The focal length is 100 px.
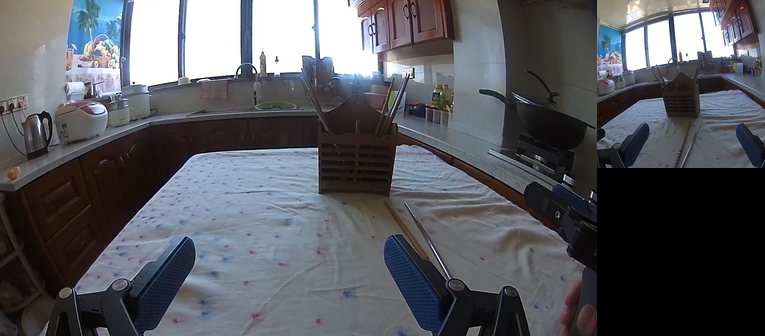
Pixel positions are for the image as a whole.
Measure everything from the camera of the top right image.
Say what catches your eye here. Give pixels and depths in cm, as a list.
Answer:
- cloth-covered table (732, 129): 27.3 cm
- wooden slatted utensil holder (681, 103): 41.9 cm
- metal chopstick (690, 146): 23.9 cm
- wooden chopstick (682, 147): 24.1 cm

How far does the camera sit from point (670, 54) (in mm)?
2248

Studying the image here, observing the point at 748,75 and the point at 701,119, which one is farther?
the point at 748,75

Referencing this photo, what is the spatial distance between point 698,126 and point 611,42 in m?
2.575

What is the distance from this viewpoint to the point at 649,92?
5.345 feet

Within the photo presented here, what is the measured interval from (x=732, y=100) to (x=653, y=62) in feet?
6.961

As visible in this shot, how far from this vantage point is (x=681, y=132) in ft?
1.043

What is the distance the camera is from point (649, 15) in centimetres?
200.8

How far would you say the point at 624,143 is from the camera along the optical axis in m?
0.065

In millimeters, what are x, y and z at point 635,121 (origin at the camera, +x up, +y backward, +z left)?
(-169, -438, 218)

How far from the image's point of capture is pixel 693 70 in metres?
1.987

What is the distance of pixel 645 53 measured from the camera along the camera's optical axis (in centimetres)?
231.9

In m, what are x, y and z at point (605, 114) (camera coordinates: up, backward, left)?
(-0.342, -0.994, 0.937)

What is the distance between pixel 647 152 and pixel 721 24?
78.34 inches

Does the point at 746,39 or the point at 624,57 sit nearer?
the point at 746,39

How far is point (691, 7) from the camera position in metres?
1.885

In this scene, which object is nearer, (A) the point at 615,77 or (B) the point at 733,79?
(B) the point at 733,79

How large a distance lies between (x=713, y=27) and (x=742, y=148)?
236.9 centimetres
